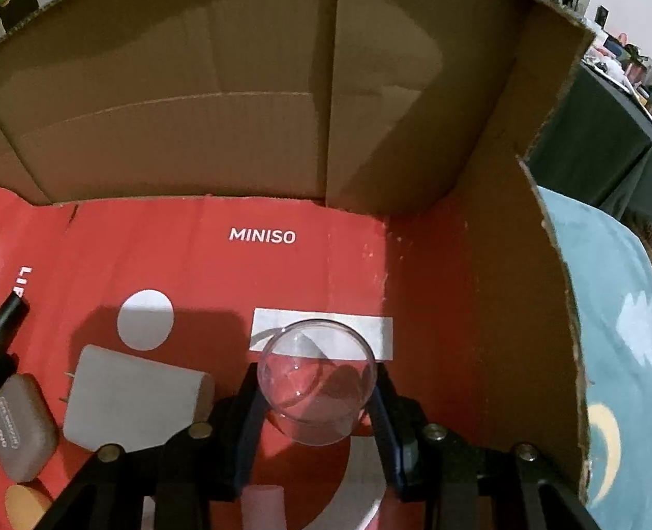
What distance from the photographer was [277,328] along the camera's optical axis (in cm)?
14.2

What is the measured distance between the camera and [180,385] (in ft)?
0.331

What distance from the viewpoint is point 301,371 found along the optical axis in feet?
0.392

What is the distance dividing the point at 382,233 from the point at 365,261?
2.0 centimetres

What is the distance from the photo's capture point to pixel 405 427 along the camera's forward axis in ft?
0.241

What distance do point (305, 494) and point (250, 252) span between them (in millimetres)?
118

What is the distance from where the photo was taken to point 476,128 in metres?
0.120

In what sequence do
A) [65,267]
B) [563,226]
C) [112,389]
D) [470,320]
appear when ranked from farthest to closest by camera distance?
[563,226]
[65,267]
[470,320]
[112,389]

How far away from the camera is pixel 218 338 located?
13.7 centimetres

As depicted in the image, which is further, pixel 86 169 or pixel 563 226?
pixel 563 226

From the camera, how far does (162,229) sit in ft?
0.535

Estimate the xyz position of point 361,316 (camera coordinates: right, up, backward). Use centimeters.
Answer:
(1.7, -2.4, -14.6)

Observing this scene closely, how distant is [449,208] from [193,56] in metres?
0.140

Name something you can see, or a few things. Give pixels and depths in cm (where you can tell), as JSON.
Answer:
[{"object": "clear round plastic cup", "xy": [316, 381]}, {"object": "teal cloth", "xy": [625, 346]}, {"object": "red floor", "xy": [418, 294], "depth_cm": 14.9}]

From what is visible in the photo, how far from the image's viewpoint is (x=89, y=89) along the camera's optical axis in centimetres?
10.5

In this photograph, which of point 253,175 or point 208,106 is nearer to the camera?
point 208,106

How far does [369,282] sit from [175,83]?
13.2 cm

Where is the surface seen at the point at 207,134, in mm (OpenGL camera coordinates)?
(-56, 64, -137)
